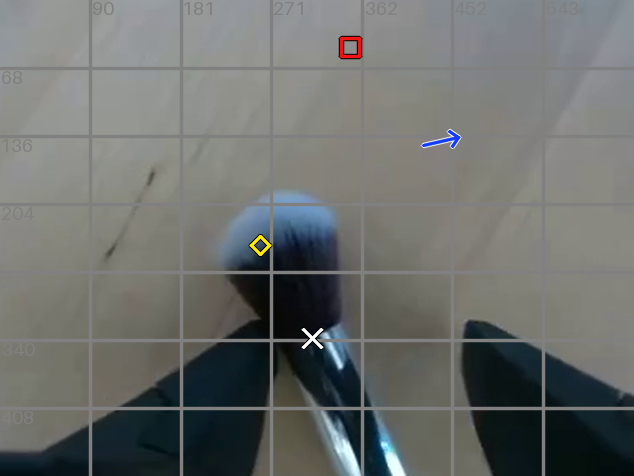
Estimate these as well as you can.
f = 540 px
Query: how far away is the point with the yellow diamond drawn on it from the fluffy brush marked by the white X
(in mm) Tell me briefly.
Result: Straight line: 18 mm.
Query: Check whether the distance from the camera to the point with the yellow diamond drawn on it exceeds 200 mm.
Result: no
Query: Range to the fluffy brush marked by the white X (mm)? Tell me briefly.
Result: Close to 92 mm.
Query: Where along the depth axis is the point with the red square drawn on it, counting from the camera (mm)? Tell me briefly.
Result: Estimated at 97 mm.
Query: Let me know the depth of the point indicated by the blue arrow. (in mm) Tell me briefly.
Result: Estimated at 99 mm.
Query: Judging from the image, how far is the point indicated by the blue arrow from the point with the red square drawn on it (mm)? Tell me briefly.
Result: Close to 25 mm.
